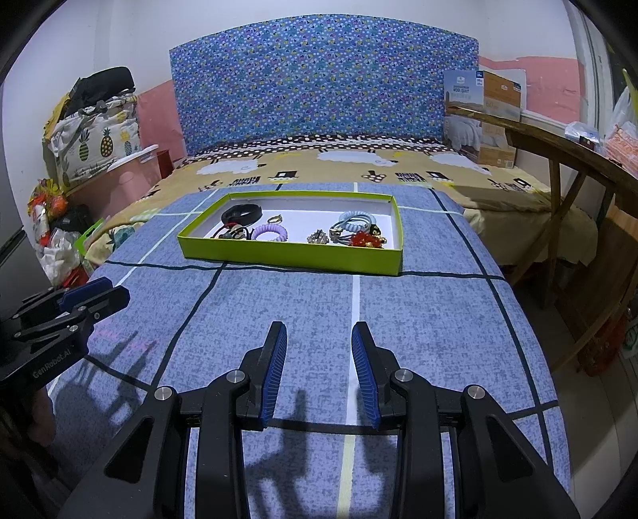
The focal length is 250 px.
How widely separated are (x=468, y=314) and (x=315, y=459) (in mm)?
183

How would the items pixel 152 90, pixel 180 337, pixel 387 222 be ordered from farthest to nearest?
pixel 152 90 > pixel 387 222 > pixel 180 337

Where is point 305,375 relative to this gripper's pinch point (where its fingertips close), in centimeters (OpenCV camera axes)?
(-1.0, 4.3, 4.0)

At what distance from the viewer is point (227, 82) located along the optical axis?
109.4cm

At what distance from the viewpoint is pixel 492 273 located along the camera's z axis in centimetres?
24.2

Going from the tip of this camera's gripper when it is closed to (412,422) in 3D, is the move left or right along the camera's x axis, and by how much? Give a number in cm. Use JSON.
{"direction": "right", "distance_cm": 2.5}

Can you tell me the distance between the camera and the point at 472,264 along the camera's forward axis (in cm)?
25.8

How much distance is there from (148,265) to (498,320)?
438 millimetres

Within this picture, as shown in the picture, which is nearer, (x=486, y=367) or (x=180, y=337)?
(x=486, y=367)

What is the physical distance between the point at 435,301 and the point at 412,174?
2.245ft

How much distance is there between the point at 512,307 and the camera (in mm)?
199

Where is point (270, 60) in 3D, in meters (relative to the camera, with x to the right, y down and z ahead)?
(-0.269, -1.199, 1.022)

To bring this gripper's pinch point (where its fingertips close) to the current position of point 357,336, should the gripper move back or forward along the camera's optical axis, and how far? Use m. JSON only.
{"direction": "back", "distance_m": 0.024}

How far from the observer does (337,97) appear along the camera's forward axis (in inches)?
46.21

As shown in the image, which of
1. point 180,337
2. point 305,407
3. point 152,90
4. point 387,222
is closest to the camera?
point 305,407

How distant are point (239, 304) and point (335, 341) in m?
0.101

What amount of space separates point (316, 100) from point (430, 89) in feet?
2.335

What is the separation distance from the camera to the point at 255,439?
128 mm

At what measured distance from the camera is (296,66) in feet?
3.455

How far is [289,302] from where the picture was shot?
230 millimetres

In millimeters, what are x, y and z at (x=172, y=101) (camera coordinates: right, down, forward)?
(-942, -1083, 1113)

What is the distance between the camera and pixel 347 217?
352mm

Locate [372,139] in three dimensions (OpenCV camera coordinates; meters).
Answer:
(0.320, -0.748, 1.262)

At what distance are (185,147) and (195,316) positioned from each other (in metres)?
1.599

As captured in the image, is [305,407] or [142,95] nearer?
[305,407]

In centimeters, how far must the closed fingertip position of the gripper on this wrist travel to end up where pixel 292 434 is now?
7.3
